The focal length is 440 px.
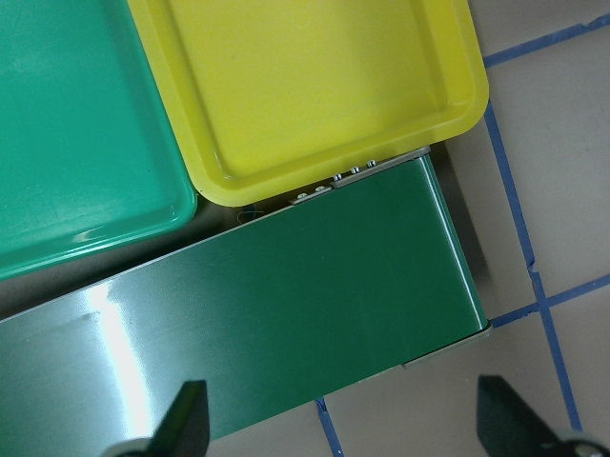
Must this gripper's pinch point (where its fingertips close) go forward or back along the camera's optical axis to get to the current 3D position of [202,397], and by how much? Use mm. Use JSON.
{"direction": "back", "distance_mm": 20}

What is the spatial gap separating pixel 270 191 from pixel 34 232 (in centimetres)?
21.1

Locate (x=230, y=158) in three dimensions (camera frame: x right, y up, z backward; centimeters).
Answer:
(-6.8, 6.2, -39.3)

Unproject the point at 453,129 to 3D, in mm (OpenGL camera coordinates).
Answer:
(124, 84, -378)

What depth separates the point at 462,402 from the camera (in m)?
0.440

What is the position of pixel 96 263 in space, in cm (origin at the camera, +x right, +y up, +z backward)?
(-18.6, -3.1, -39.3)

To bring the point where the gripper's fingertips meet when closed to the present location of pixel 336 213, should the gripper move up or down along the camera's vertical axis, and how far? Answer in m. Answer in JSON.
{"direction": "up", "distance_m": 0.069}

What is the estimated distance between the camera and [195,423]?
0.428 feet

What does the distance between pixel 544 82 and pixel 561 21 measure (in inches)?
2.23

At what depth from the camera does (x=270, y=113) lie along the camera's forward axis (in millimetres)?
391

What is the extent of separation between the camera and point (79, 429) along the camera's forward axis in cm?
34.0

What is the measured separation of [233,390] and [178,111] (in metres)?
0.226

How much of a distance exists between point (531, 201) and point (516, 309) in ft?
0.351

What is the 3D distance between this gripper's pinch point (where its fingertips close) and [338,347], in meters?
0.193

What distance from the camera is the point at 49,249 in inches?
14.82

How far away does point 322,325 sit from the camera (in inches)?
13.66

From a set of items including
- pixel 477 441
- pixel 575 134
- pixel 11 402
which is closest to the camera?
pixel 11 402

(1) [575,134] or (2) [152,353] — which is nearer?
(2) [152,353]

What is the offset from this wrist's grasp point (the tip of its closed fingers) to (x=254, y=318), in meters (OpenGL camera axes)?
(-0.052, -0.012, -0.182)

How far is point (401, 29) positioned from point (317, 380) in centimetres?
30.8

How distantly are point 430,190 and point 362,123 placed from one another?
0.320 ft

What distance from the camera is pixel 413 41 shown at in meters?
0.394

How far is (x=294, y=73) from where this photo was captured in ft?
1.277

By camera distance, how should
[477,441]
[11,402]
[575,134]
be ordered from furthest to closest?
[477,441] → [575,134] → [11,402]

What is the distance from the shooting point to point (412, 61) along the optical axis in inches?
15.57

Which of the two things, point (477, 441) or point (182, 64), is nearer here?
point (182, 64)

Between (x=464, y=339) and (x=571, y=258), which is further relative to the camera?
(x=571, y=258)
